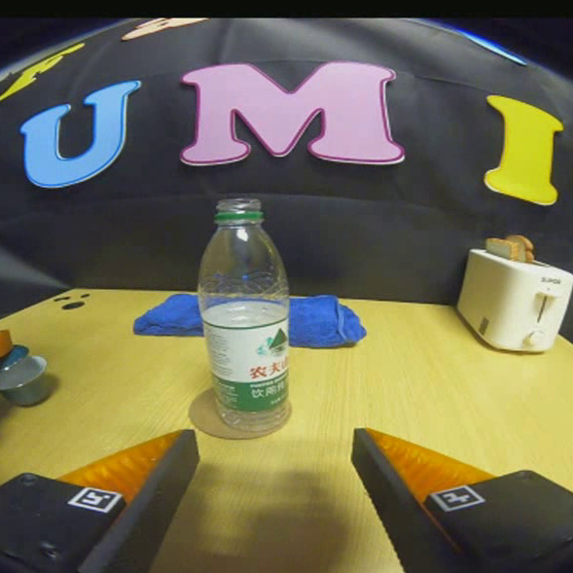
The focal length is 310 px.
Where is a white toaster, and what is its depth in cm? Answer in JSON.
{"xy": [518, 293], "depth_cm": 32.9}
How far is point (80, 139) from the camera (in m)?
0.416
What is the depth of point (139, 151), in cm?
44.9
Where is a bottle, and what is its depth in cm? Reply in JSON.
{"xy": [245, 293], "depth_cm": 19.4}
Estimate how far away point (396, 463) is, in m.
0.110
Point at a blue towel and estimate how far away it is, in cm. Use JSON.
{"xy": [327, 327], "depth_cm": 45.5}
